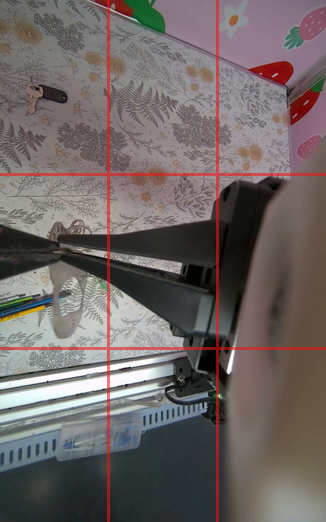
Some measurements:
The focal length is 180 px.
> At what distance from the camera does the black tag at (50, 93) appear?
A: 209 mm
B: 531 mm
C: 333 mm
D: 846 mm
C: 333 mm
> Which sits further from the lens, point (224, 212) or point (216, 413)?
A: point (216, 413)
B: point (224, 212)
A: point (216, 413)
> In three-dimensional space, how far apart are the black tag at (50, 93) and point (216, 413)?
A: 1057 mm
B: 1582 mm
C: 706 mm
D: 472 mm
C: 706 mm
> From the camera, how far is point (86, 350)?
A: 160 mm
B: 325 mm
B: 325 mm
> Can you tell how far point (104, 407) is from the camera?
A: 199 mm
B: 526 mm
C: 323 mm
C: 323 mm
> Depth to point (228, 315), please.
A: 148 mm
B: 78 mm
B: 78 mm
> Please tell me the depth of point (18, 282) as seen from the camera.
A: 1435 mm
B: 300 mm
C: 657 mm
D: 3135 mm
B: 300 mm
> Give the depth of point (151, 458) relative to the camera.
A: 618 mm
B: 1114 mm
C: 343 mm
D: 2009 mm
C: 343 mm
